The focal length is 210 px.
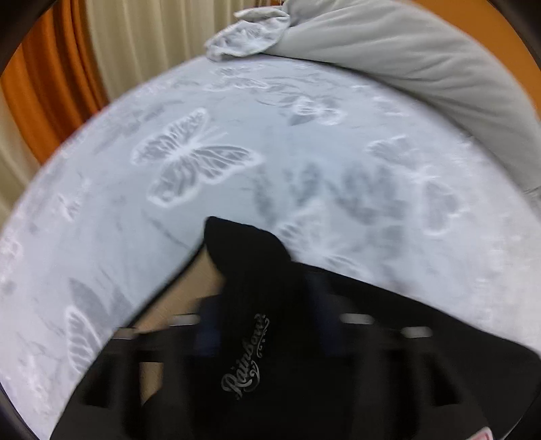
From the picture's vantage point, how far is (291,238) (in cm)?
13.6

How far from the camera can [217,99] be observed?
22.1 cm

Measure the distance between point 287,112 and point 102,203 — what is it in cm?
21.0

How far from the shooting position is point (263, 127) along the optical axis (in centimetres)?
19.2

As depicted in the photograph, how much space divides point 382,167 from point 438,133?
0.238 metres

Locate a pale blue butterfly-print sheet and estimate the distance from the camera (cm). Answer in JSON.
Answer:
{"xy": [304, 169], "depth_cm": 16.8}

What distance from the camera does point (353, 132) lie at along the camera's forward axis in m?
0.206

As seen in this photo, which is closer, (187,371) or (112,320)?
(187,371)

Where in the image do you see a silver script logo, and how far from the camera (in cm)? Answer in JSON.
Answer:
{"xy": [246, 359], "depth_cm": 9.5}

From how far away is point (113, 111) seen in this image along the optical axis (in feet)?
0.705

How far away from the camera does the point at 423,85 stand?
28.4 cm

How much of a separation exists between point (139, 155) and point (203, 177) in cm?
8.1

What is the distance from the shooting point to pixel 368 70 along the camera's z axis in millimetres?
324

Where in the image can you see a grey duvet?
[422,68]

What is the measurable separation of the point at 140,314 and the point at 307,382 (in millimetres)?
104

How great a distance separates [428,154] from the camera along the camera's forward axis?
21.3cm

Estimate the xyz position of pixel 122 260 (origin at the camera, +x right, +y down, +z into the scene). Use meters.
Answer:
(-0.103, 0.022, 0.116)

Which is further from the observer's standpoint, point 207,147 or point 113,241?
point 207,147

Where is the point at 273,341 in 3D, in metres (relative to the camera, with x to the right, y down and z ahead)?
(0.001, 0.063, 0.106)

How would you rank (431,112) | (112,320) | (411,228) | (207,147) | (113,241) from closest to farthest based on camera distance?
(112,320)
(113,241)
(411,228)
(207,147)
(431,112)
